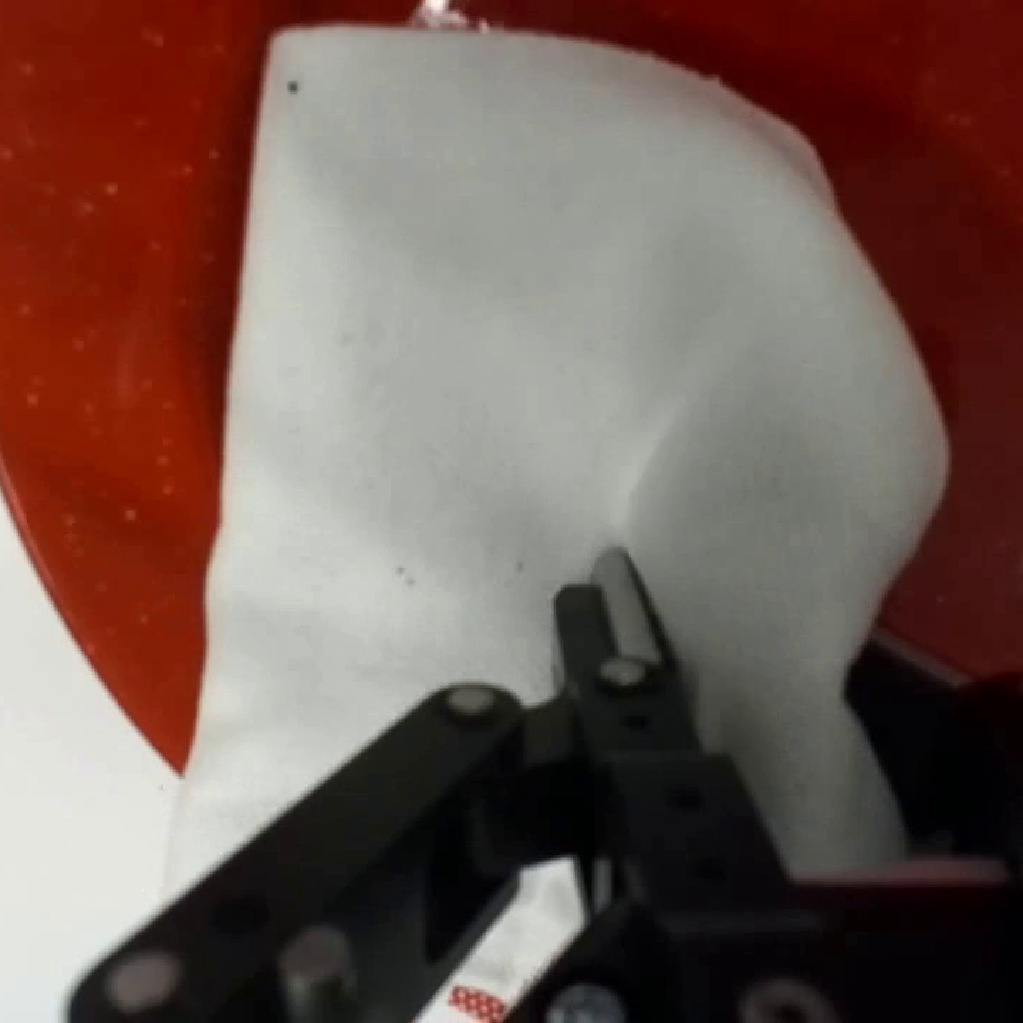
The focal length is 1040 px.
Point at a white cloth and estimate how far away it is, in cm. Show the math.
Pixel: (577, 357)
Endpoints: (226, 444), (924, 526)
Size in pixels = sqrt((924 - 226)**2 + (526 - 444)**2) = 703 px
Actual size ~ 10.7 cm
Depth = focal length * actual size / size in pixels = 1040 * 10.7 / 703 = 15.8 cm
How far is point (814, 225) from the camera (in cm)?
14.4
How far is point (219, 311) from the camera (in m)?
0.173
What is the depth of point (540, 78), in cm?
14.9
